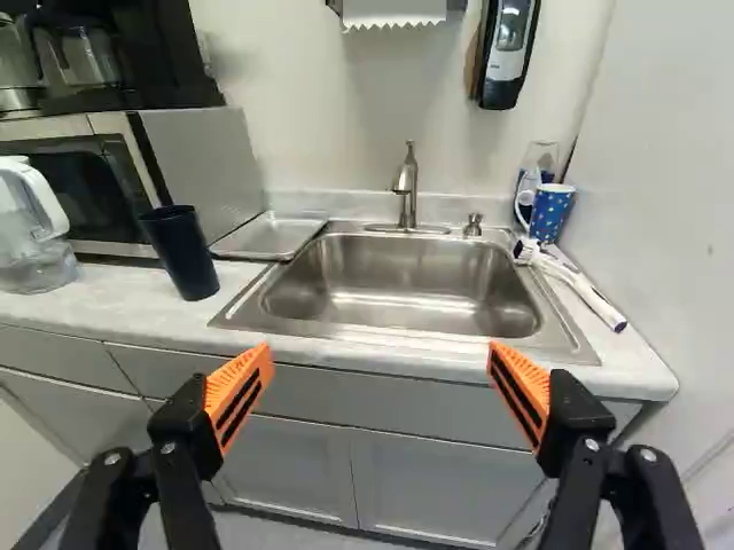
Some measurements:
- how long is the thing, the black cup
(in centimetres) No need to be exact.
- ~18 centimetres.
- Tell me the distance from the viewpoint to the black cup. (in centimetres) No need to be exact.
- ~45 centimetres.
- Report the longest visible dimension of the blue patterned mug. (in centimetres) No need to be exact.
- ~14 centimetres.
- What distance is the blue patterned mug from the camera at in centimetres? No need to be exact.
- ~67 centimetres.
